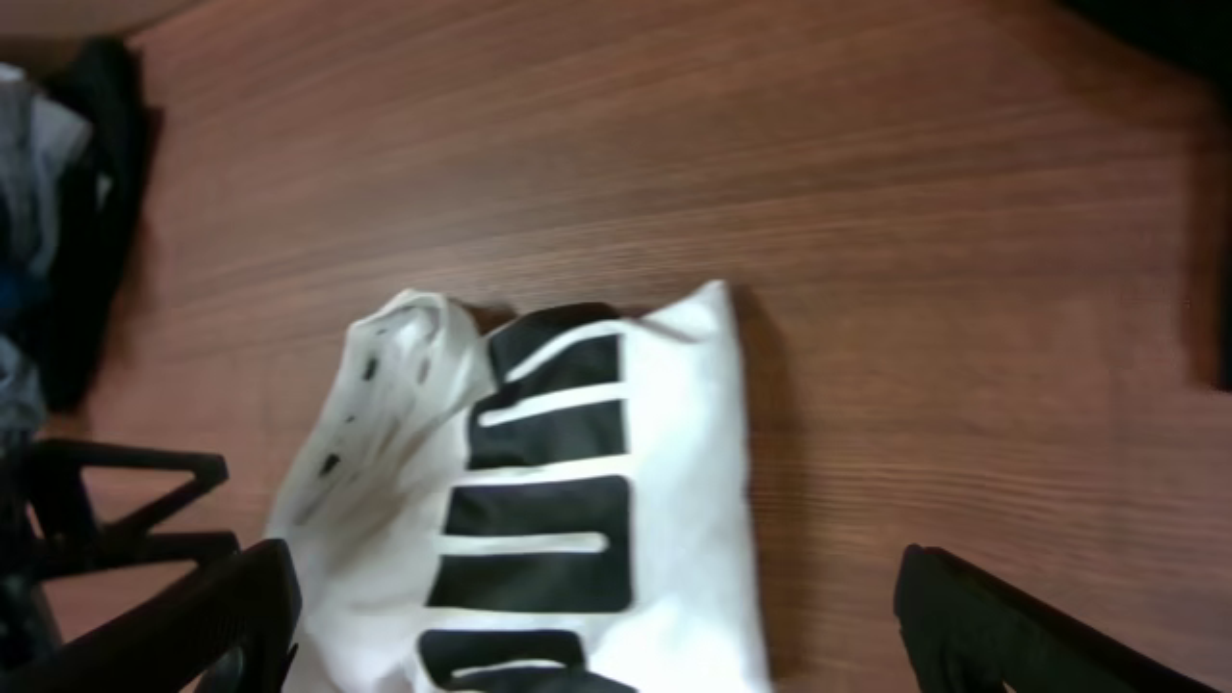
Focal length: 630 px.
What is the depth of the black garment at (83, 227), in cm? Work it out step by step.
Real size ≈ 29.4 cm
Opposite edges: (60, 408), (107, 42)
Apparent size = √((107 − 60)² + (408 − 42)²) = 369 px
Distance = focal length × real size / apparent size = 630 × 29.4 / 369 = 50.2 cm
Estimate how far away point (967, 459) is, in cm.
23.3
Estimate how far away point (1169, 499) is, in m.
0.207
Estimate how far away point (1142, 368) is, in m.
0.213
